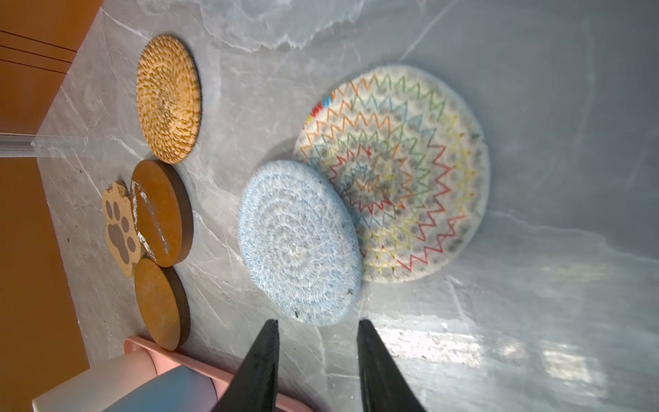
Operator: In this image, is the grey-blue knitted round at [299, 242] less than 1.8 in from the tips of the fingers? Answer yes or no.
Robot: No
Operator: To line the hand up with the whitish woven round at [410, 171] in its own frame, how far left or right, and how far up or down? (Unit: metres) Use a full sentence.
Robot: To line the gripper up with the whitish woven round at [410, 171] in its own frame, it should move 0.045 m to the right and 0.048 m up.
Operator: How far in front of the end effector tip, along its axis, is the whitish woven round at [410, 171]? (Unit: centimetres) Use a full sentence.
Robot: Counting only the direction the gripper points, the whitish woven round at [410, 171] is ahead of the jaw tips by 4.4 cm.
